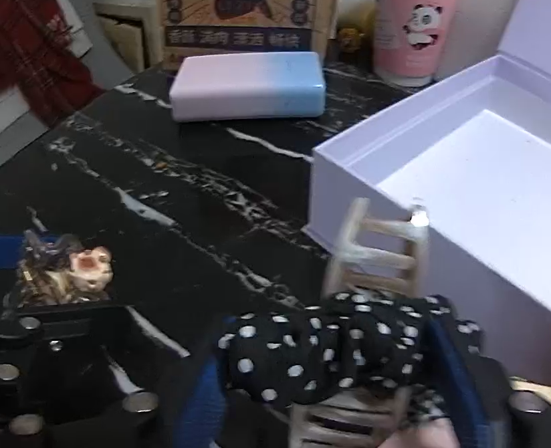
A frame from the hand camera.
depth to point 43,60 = 28.4 inches
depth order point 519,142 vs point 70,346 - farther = Point 519,142
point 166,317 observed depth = 7.9 inches
